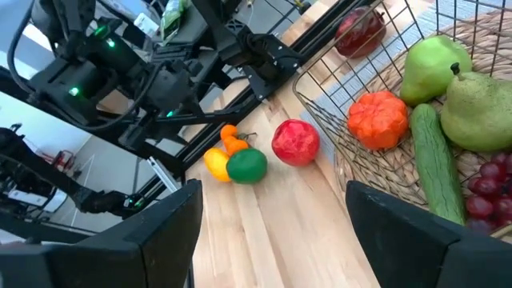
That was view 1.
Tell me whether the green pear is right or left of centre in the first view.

right

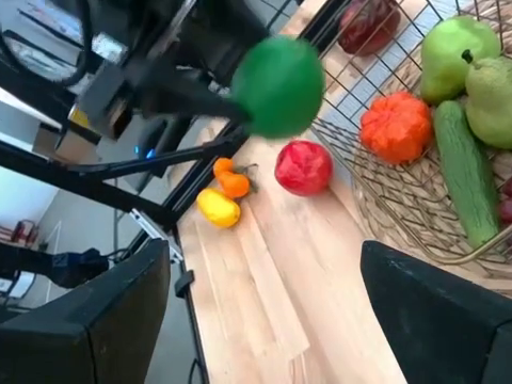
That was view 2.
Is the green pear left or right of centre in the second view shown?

right

